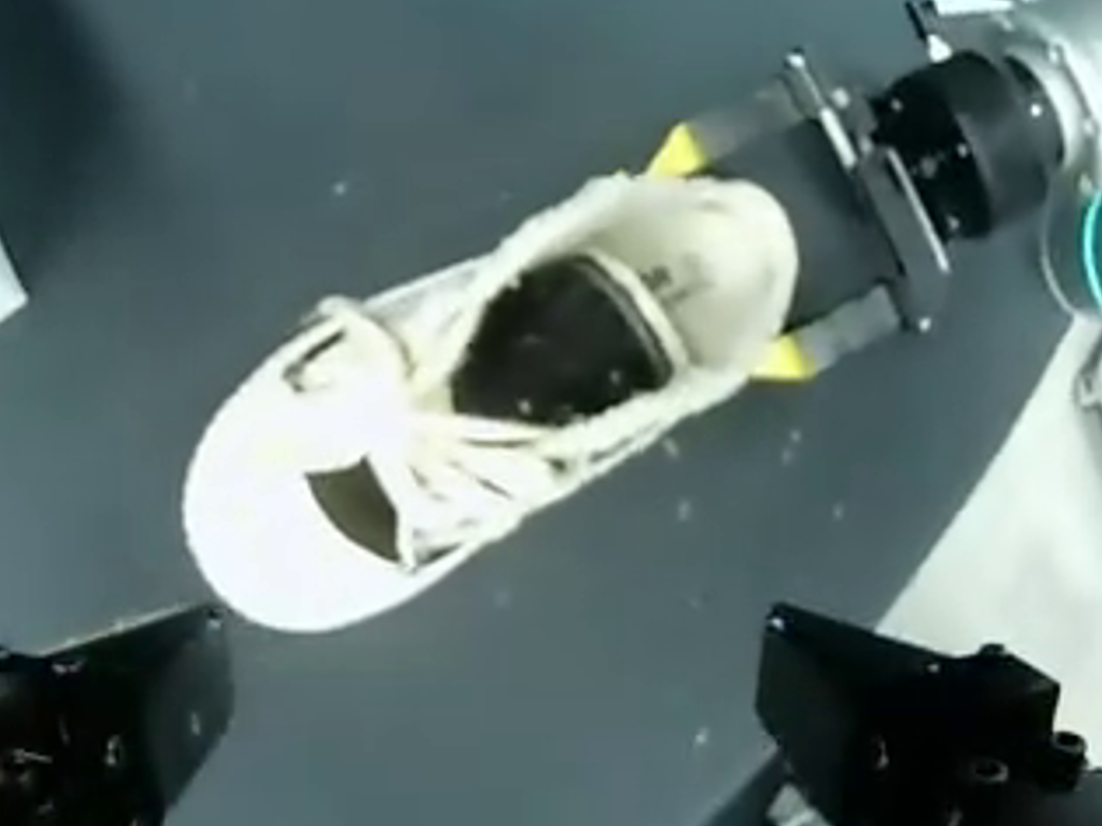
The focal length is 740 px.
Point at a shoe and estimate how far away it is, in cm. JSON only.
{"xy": [439, 411], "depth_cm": 21.2}
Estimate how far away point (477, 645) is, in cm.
27.5
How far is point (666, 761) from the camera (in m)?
0.283
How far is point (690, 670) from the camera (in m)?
0.295
